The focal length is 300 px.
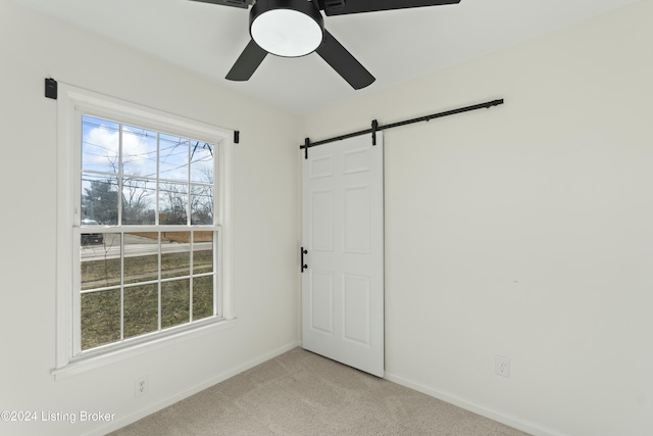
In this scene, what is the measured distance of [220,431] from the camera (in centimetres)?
198

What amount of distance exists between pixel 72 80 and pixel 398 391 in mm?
3218

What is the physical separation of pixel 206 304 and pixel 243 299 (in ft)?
1.07

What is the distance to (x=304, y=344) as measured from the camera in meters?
3.26

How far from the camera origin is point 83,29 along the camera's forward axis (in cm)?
188

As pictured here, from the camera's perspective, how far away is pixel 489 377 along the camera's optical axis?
2.12m

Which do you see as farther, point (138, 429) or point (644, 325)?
point (138, 429)

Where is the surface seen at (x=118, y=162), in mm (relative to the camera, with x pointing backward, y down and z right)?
(-2121, -396, -1492)

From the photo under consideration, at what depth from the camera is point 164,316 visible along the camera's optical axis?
93.0 inches

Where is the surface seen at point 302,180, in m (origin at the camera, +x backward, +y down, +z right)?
(-3.31, -0.42, -0.27)

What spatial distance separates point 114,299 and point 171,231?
0.61 m

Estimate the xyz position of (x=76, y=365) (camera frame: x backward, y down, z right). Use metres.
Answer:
(-1.83, 0.91, -1.55)

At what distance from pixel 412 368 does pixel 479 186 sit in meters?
1.59

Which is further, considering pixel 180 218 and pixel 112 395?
pixel 180 218

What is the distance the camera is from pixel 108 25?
1851mm

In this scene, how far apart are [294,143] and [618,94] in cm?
264

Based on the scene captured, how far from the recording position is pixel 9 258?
64.2 inches

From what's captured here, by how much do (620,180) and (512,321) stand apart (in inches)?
42.1

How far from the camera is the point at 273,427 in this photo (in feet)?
6.65

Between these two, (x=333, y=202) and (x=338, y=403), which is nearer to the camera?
(x=338, y=403)

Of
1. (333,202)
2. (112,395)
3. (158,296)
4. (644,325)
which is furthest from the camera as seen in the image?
(333,202)

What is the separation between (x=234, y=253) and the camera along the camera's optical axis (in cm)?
272

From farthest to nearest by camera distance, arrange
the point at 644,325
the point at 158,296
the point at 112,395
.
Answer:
the point at 158,296
the point at 112,395
the point at 644,325
